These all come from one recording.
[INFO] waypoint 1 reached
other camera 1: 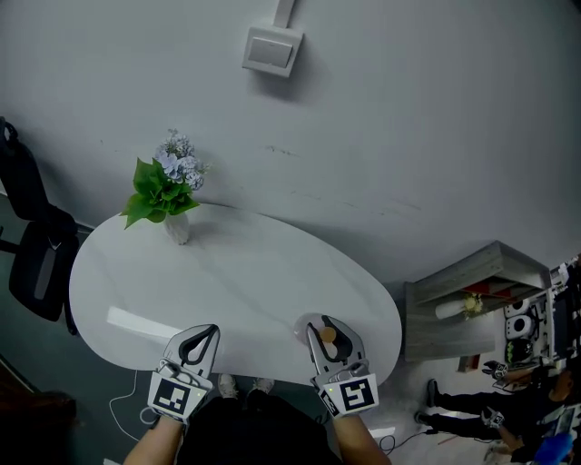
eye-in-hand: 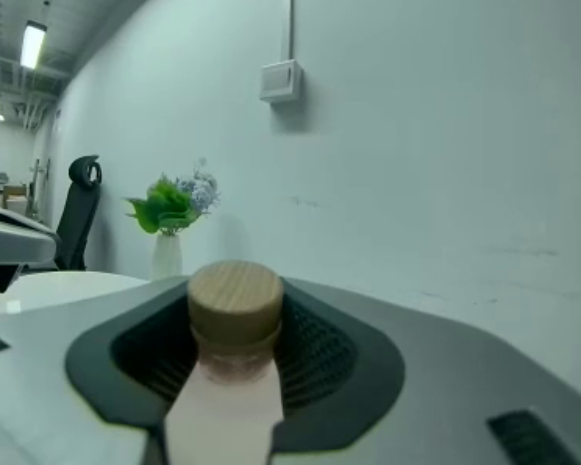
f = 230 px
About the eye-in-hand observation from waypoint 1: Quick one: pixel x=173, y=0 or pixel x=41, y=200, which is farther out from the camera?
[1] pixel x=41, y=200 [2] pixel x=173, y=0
1
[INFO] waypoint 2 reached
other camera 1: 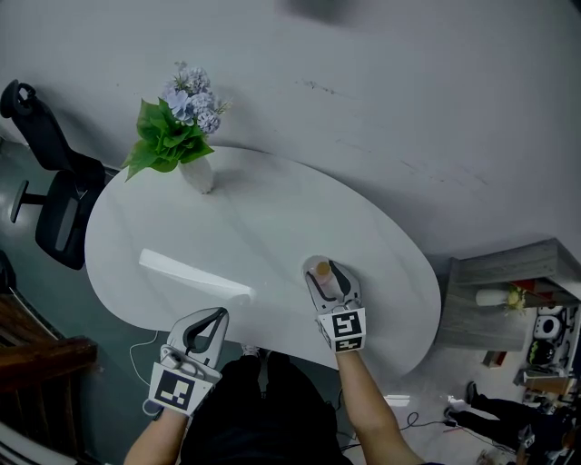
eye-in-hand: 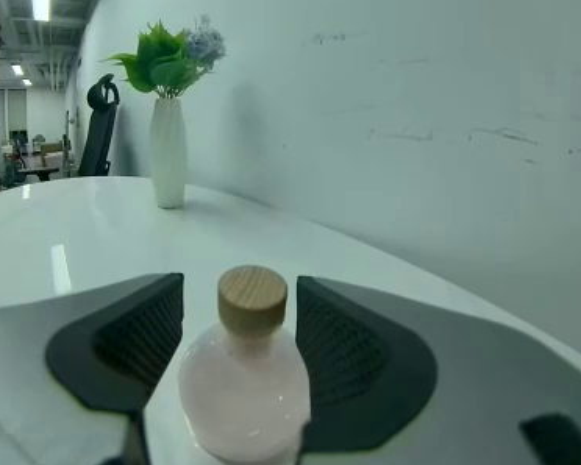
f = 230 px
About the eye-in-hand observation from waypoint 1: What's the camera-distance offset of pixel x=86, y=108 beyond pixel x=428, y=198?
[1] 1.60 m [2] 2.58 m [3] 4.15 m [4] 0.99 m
4
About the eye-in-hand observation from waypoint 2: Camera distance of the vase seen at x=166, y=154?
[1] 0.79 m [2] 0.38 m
2
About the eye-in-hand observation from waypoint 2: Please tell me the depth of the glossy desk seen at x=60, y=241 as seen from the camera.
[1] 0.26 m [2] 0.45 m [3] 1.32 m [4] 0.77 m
1
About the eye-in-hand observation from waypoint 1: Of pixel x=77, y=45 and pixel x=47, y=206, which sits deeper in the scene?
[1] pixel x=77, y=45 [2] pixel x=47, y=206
2
